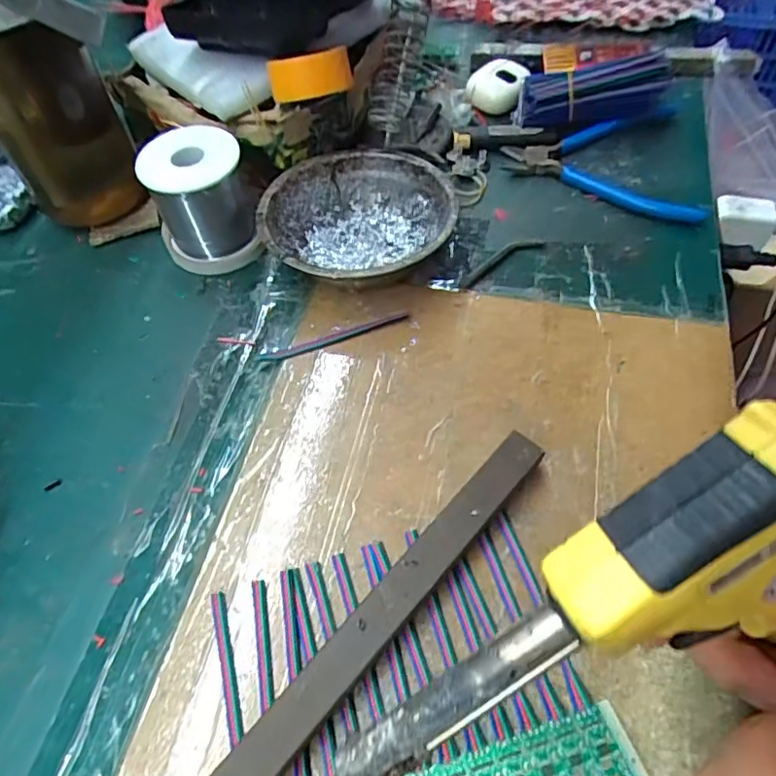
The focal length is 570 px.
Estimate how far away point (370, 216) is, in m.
0.362
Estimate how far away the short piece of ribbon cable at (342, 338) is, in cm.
35.8
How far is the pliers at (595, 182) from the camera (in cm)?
44.1
